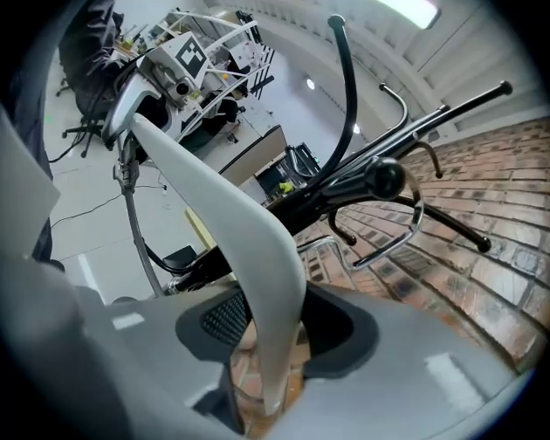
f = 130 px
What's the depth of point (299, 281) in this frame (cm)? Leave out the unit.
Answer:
8.6
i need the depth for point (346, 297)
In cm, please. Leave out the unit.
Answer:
6.8
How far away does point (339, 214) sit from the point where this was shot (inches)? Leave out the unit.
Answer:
34.6
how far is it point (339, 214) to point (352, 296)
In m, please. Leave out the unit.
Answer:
0.911
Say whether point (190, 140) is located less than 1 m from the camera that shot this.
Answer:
Nope
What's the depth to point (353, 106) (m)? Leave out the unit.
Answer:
0.110
